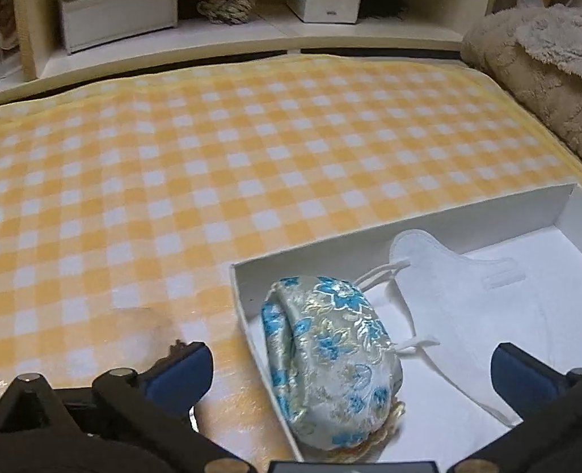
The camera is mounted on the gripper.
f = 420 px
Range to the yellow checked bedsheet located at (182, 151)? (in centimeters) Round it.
39 cm

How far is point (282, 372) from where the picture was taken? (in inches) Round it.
8 in

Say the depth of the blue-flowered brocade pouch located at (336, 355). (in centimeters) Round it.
20 cm

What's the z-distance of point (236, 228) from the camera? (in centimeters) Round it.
33 cm

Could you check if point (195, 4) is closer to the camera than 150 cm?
Yep

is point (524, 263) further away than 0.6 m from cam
Nope

